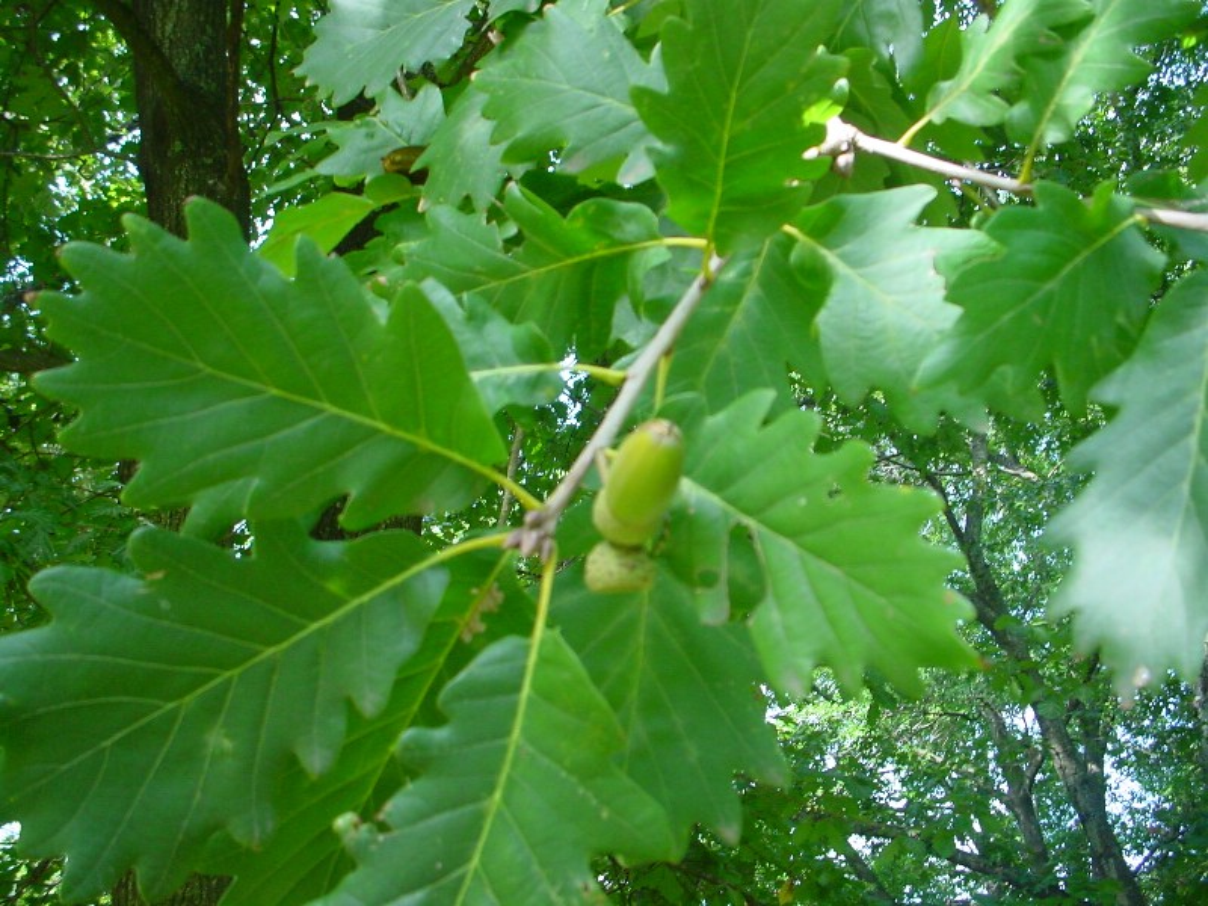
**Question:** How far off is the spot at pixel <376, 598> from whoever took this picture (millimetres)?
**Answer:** The camera is 342 mm from the spot at pixel <376, 598>.

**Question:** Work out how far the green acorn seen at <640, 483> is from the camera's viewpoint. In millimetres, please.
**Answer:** Roughly 306 mm from the viewpoint.

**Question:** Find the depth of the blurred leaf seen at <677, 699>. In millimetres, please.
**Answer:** The camera is 356 mm from the blurred leaf seen at <677, 699>.

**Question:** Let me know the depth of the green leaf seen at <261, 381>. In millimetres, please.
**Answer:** Somewhere near 337 mm.

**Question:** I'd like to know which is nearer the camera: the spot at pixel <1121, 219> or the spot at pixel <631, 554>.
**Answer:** Closer: the spot at pixel <631, 554>

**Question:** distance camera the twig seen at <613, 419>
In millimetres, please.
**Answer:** Around 345 mm.

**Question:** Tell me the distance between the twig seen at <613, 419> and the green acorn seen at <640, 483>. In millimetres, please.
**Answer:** The distance is about 42 mm.

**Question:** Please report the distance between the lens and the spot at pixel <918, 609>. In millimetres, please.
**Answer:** 318 mm.

